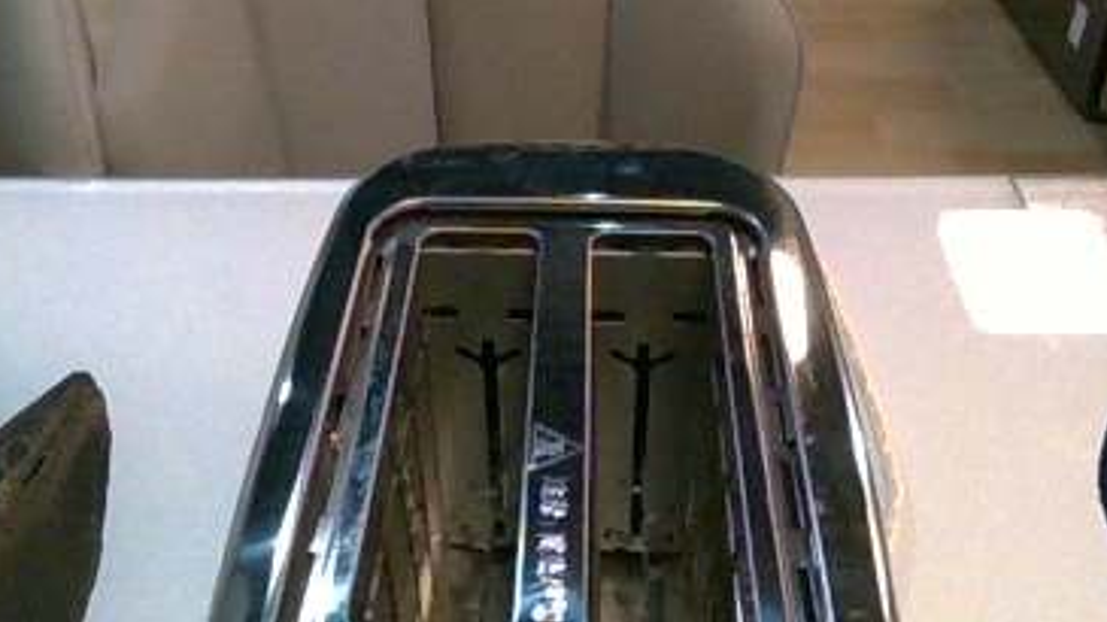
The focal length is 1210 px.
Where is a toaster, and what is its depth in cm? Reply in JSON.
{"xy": [553, 608], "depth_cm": 23.2}
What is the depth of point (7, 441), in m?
0.088
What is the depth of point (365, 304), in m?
0.300
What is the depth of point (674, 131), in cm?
84.4
